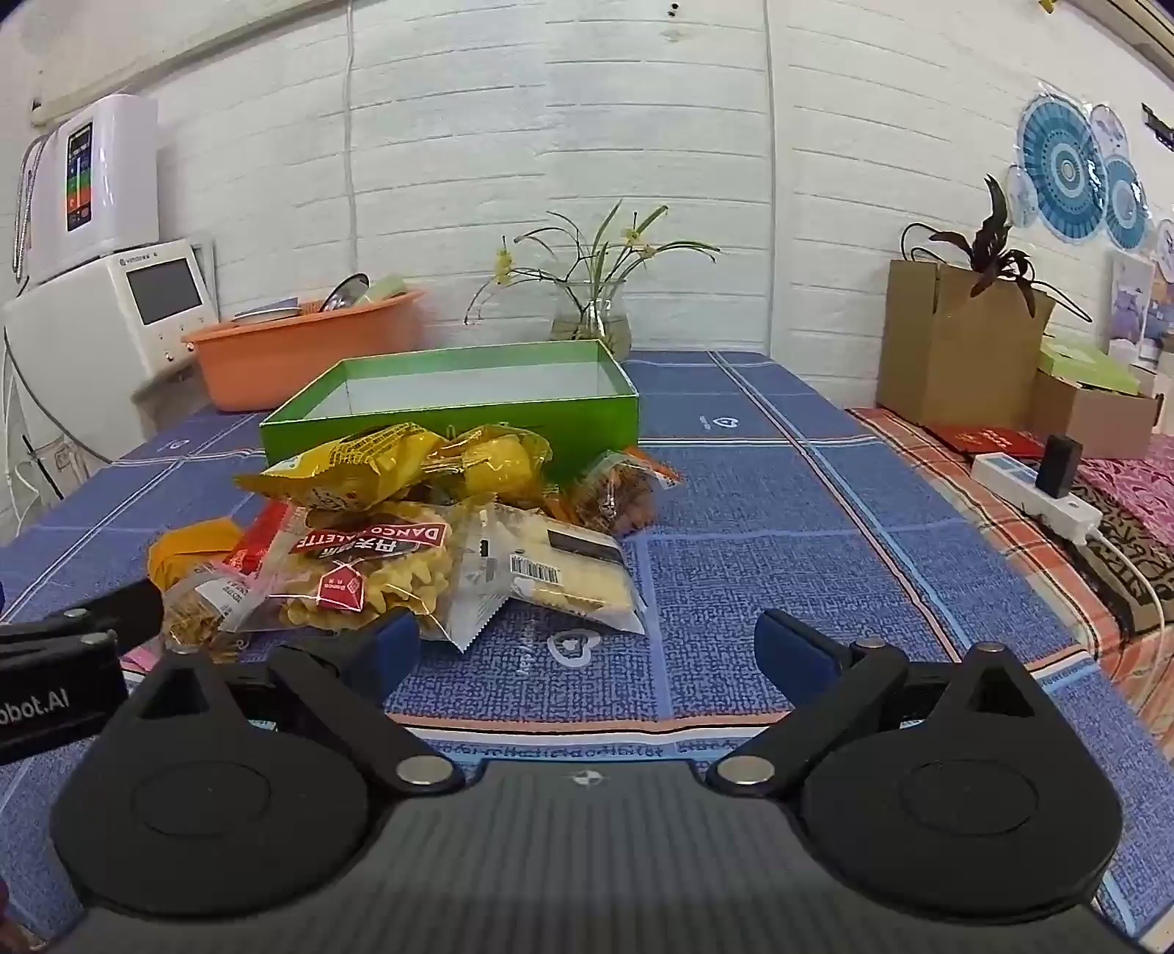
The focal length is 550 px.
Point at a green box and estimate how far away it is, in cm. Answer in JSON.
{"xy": [478, 379], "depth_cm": 56.4}
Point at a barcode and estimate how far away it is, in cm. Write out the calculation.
Pixel: (519, 564)
Edge pixels: (510, 562), (560, 576)
Apparent size = √((560 - 510)² + (576 - 562)²) = 52 px
Real size ≈ 2.4 cm
Distance from the camera = focal length × real size / apparent size = 550 × 2.4 / 52 = 25.4 cm
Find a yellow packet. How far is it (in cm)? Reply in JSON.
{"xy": [356, 472], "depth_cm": 24.2}
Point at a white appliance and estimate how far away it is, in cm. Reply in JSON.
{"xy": [144, 389], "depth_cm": 63.1}
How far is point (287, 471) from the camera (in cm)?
25.1
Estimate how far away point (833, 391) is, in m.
0.880
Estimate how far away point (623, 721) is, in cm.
21.1
